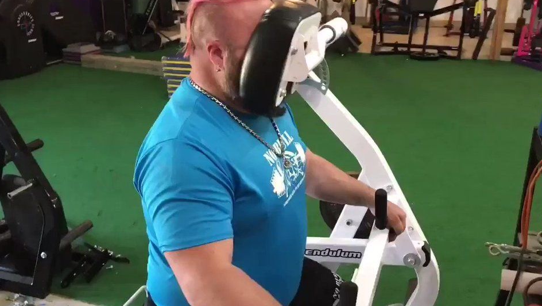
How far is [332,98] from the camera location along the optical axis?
1.69 m

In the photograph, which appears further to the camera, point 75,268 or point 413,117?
point 413,117

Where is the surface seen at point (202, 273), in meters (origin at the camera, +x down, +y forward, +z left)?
(0.21, 0.96, 0.12)

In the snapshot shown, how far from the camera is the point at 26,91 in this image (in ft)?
16.8

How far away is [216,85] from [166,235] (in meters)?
0.34

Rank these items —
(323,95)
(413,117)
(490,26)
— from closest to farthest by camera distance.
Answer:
(323,95) < (413,117) < (490,26)

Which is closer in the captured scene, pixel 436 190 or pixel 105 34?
pixel 436 190

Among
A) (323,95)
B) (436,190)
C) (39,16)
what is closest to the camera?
(323,95)

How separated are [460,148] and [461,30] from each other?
3.29 m

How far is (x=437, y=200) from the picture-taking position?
3075 millimetres

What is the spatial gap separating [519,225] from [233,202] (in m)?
1.41

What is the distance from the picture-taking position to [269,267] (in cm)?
123

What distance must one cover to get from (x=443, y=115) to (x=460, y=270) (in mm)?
2284

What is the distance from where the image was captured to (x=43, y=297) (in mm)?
2130

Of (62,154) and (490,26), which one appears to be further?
(490,26)

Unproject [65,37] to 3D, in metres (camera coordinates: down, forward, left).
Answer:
(-1.39, 6.52, 2.46)

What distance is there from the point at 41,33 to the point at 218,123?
18.7 feet

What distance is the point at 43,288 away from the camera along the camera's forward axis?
2117 mm

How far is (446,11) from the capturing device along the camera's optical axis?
6425 millimetres

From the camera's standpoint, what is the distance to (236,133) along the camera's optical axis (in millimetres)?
1131

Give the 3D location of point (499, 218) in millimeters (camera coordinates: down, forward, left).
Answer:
(345, 2878, -1198)

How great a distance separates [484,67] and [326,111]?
5153 mm

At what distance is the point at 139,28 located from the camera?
7174mm
